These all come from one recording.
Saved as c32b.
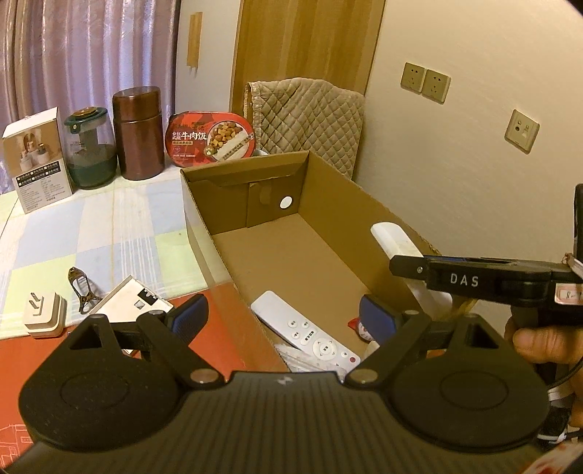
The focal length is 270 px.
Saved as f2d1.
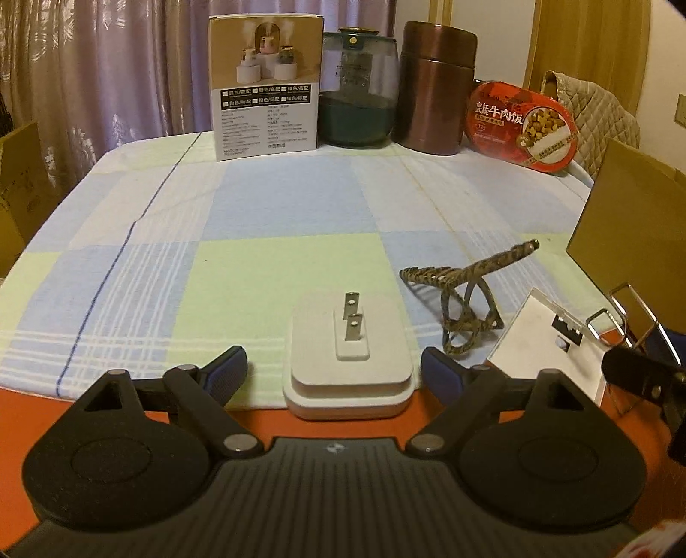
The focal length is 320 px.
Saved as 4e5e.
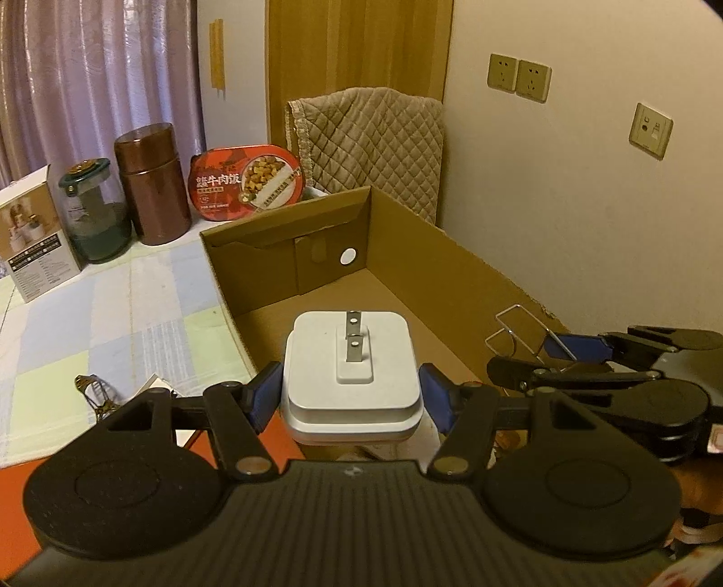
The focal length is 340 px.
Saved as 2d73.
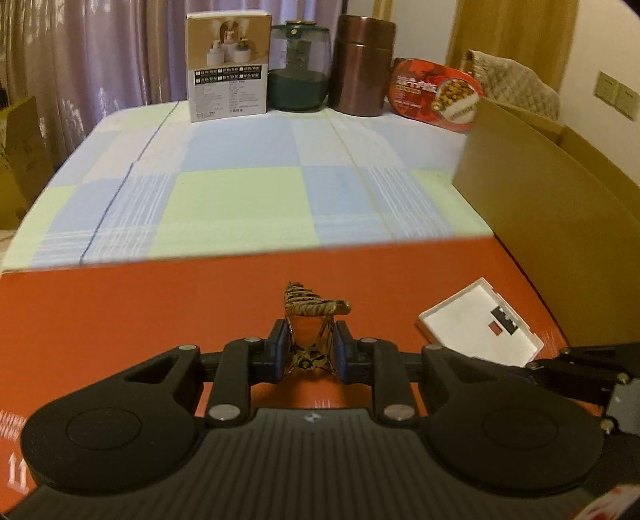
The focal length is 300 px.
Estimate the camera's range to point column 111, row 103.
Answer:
1.063 m
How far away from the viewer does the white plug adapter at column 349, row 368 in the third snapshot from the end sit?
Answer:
0.138 m
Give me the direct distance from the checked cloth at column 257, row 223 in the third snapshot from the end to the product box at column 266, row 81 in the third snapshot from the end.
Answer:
0.189 m
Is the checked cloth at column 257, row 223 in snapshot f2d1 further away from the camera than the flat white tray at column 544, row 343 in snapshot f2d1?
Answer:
yes
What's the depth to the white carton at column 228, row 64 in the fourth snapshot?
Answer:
0.389 m
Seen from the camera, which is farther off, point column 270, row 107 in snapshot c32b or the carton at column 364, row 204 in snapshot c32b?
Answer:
point column 270, row 107 in snapshot c32b
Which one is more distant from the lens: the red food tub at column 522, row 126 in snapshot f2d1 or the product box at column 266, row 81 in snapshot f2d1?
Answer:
the red food tub
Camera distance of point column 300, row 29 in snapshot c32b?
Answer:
0.604 m
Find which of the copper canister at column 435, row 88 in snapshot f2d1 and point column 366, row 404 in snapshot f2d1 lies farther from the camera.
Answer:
the copper canister at column 435, row 88 in snapshot f2d1
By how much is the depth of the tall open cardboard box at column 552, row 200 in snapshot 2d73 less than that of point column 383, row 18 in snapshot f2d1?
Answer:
0.753 m
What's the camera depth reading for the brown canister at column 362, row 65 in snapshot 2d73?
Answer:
0.451 m
